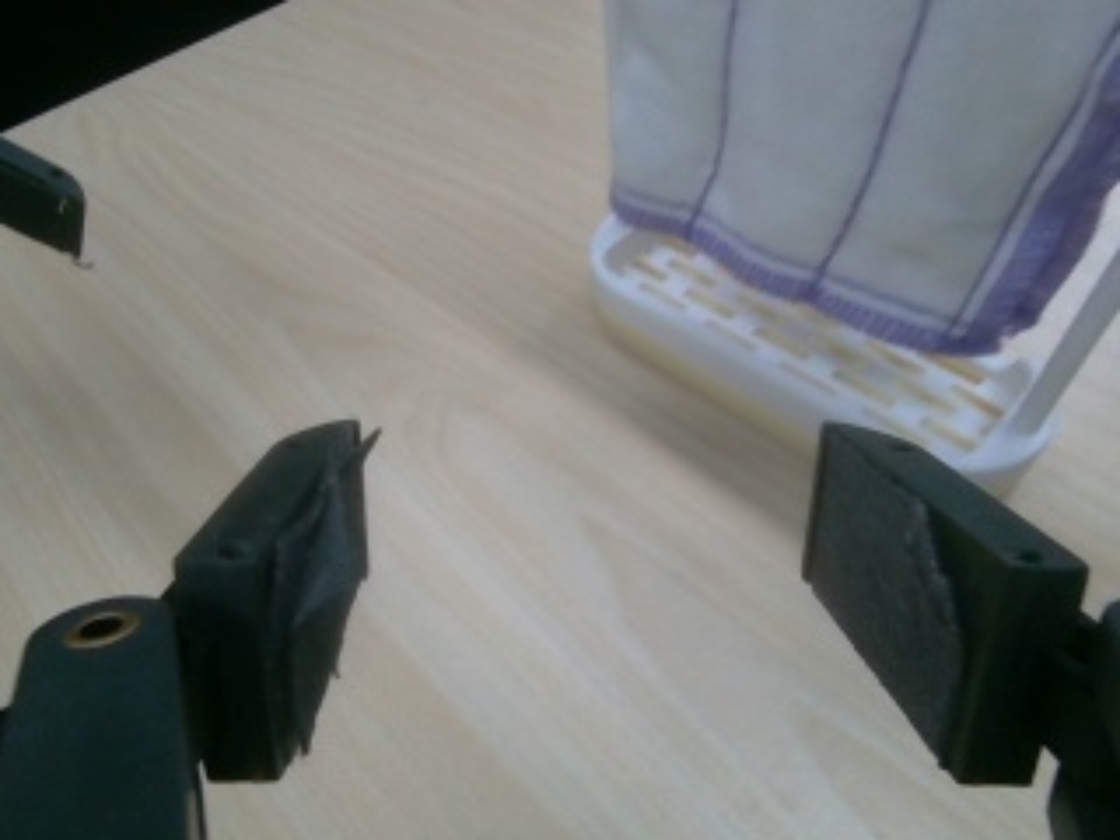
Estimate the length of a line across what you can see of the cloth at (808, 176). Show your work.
Actual span ≈ 12.0 cm
Edges: (614, 176), (1118, 176)
Span in pixels = 1118 - 614 = 504 px
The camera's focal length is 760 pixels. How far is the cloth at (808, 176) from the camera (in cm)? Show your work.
Distance from the camera = focal length × actual span / span in pixels = 760 × 12.0 / 504 = 18.1 cm
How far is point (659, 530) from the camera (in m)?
0.24
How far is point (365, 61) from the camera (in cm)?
45.8
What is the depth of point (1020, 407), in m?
0.21
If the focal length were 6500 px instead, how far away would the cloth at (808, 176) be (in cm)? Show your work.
Distance from the camera = focal length × actual span / span in pixels = 6500 × 12.0 / 504 = 154.8 cm
